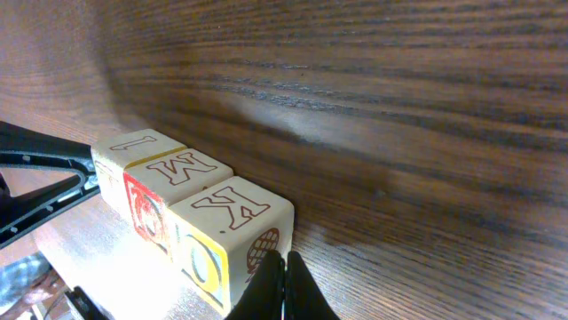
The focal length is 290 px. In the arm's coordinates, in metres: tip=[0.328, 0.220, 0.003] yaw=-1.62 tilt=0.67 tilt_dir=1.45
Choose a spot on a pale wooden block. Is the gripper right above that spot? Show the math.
Pale wooden block: pixel (232, 222)
Spot straight below the gripper: (303, 244)
Gap right in the picture ≈ -0.011 m
Gap up in the picture ≈ 0.016 m
Picture right, in the arm's axes = (cos(yaw), sin(yaw)) = (cos(-1.62), sin(-1.62)) = (-0.049, -0.999)
Picture up, in the arm's axes = (-sin(yaw), cos(yaw)) = (0.999, -0.049)
Move = gap right · picture right + gap up · picture up = -0.011 · (-0.049, -0.999) + 0.016 · (0.999, -0.049) = (0.017, 0.010) m
Target = tip + move = (0.328, 0.220) + (0.017, 0.010) = (0.345, 0.230) m
Distance to move = √(0.017² + 0.010²) = 0.01972 m
Lined up (within 0.02 m)? 0.01972 < 0.02, so yes
